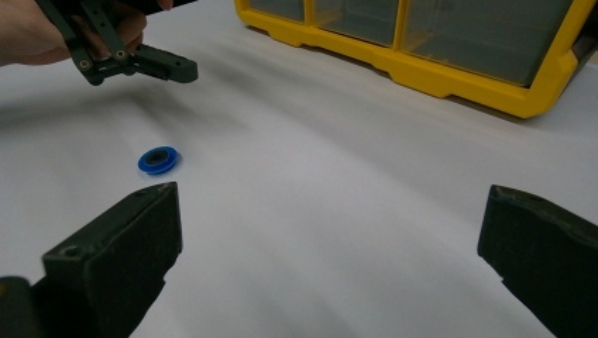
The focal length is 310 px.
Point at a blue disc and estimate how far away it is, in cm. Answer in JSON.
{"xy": [157, 162], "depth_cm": 23.2}
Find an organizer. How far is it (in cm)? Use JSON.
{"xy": [483, 51], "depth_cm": 24.3}
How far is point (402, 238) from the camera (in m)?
0.176
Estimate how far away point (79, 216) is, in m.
0.210
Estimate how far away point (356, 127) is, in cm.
25.5
